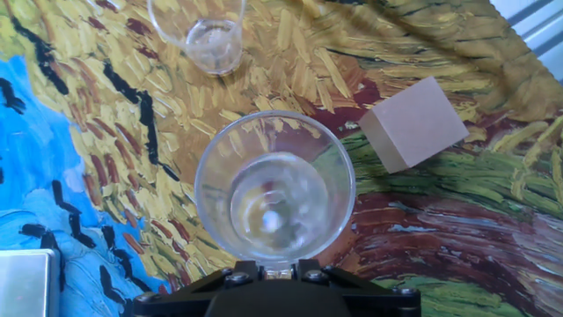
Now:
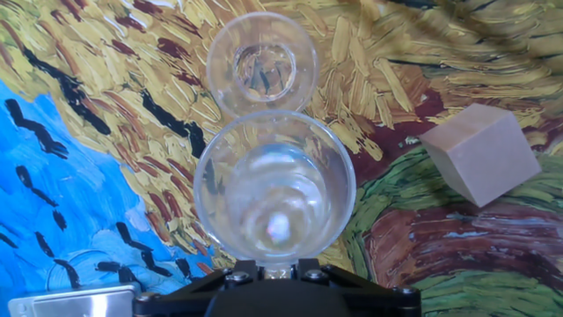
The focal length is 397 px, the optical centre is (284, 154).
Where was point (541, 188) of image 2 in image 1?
[488, 186]
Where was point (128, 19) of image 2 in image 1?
[106, 2]
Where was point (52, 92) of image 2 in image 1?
[26, 54]
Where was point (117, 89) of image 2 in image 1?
[83, 56]
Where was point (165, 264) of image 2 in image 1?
[91, 231]
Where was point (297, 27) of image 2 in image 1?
[248, 17]
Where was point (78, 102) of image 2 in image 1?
[47, 64]
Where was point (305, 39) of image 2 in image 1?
[254, 27]
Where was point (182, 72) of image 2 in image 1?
[143, 46]
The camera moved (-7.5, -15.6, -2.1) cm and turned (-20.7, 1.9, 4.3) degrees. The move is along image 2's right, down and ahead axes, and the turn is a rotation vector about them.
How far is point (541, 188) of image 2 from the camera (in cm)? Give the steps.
Match in image 1: (488, 186)
Lens distortion: small
With the camera's turn undone = (488, 186) rotated by (20.7, -1.9, -4.3) degrees = (476, 25)
Parallax in y = 25 - 188 = -163 px
Pixels from centre = 25 - 154 = -129 px
Depth = (focal length · move down - pixels from centre · move ahead) / parallax = (397 · (-15.6) - (-129) · (-2.1)) / (-163) = (-6193.2 - 270.9) / (-163) = -6464.1 / (-163) = 39.7 cm
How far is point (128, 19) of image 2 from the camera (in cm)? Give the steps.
Match in image 1: (106, 2)
Lens distortion: small
With the camera's turn undone = (106, 2) rotated by (20.7, -1.9, -4.3) degrees = (24, -184)
Parallax in y = -184 - 19 = -203 px
Pixels from centre = -184 - 154 = -338 px
Depth = (focal length · move down - pixels from centre · move ahead) / parallax = (397 · (-15.6) - (-338) · (-2.1)) / (-203) = (-6193.2 - 709.8) / (-203) = -6903 / (-203) = 34.0 cm
